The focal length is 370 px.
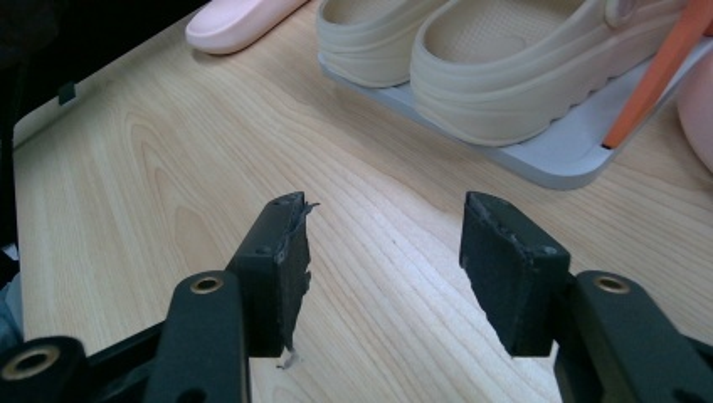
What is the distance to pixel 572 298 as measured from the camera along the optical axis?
0.226 feet

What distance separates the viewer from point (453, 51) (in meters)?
0.22

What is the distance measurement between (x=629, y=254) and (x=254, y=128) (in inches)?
10.45

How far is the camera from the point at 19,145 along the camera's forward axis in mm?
406

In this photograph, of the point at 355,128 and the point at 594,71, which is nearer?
the point at 594,71

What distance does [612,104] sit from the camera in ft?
0.68

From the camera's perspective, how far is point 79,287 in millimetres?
255

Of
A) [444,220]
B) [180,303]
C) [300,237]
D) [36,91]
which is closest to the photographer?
[180,303]

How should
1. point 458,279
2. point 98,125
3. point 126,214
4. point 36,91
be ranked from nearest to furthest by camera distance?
point 458,279
point 126,214
point 98,125
point 36,91

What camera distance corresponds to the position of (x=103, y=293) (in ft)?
0.81

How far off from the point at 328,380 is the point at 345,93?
214mm

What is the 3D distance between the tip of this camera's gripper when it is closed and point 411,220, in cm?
10.4

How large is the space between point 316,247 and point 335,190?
0.04m

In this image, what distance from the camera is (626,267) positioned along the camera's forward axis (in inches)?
6.61

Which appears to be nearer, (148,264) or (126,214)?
(148,264)

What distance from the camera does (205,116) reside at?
0.34 meters

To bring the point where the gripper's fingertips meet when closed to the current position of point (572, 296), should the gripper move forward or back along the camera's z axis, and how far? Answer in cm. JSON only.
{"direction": "back", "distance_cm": 4.3}

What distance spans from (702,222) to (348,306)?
174 millimetres

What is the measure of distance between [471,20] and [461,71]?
64 millimetres

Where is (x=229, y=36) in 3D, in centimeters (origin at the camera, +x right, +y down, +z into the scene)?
(-13.1, -17.1, 37.7)

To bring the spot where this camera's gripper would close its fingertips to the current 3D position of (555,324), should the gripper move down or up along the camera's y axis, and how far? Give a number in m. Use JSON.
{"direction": "down", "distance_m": 0.018}

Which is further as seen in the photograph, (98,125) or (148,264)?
(98,125)

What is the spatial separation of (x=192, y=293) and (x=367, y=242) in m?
0.15

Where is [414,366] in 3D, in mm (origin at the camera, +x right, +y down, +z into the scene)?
(27, 77, 168)

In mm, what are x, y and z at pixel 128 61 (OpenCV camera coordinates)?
(-284, -175, 454)

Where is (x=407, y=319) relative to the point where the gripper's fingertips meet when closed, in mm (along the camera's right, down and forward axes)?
(17, 53, 69)

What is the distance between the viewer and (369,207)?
22.7cm
